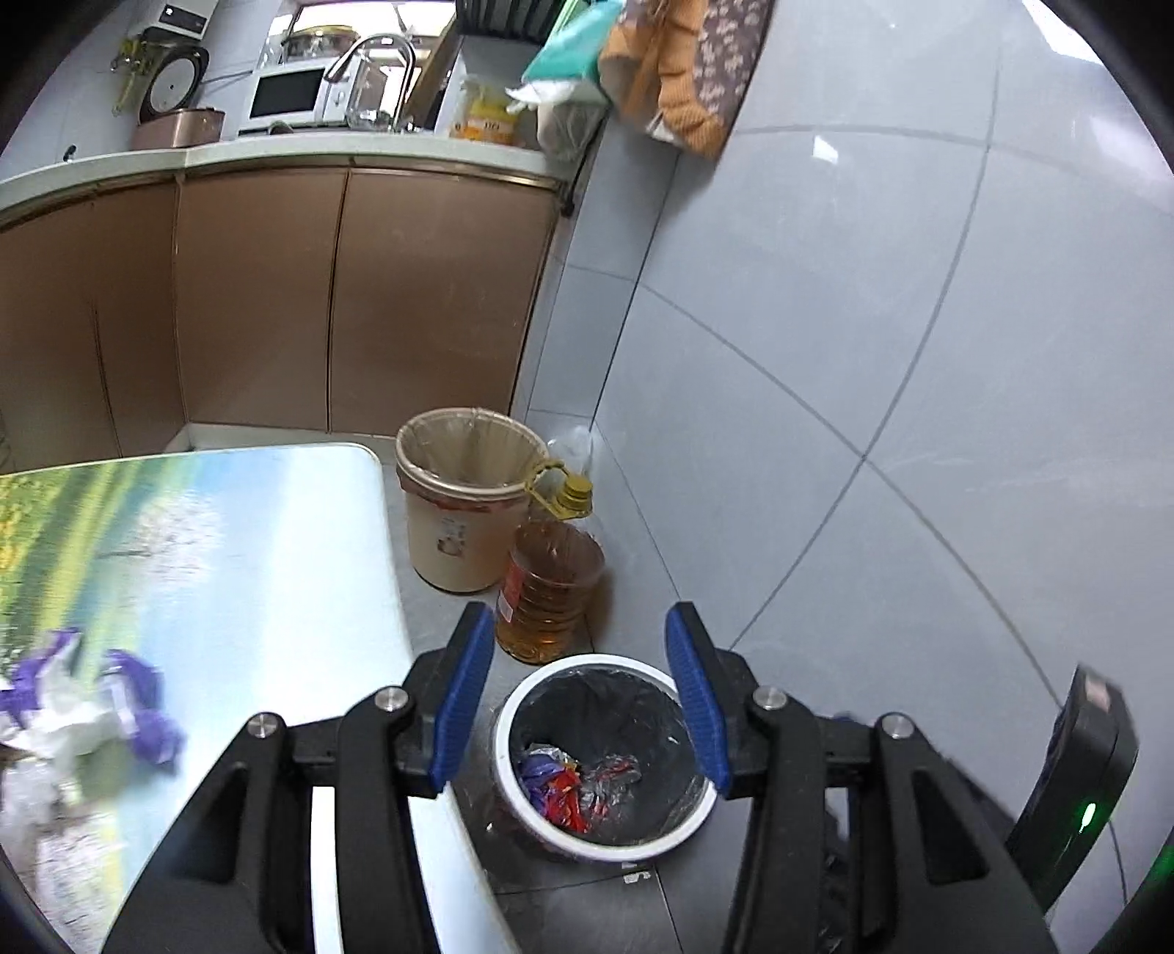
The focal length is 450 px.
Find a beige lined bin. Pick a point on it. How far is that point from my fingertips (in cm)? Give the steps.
Where the fingertips would meet: pixel (580, 611), depth ≈ 13.1 cm
Beige lined bin: pixel (459, 500), depth ≈ 67.7 cm
Forward = object depth - fingertip depth = 67.7 - 13.1 = 54.6 cm
Right of the fingertips ≈ -18.6 cm
Down from the fingertips ≈ -2.5 cm
Total distance = √(forward² + right² + down²) = √(54.6² + (-18.6)² + (-2.5)²) = 57.7 cm
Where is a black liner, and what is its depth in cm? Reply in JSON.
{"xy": [649, 744], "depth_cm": 52.0}
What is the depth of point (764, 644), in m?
0.41
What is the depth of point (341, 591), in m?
0.26
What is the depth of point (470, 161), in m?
0.69
